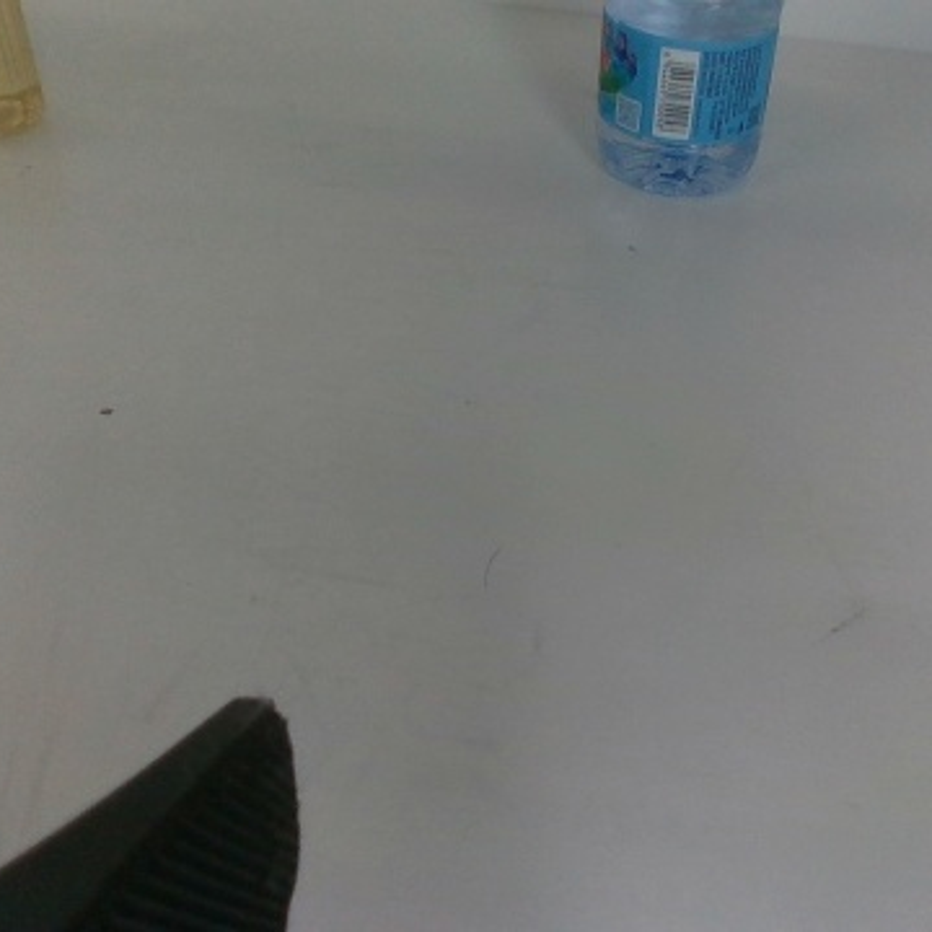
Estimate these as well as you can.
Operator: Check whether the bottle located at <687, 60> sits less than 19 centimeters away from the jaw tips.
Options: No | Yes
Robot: No
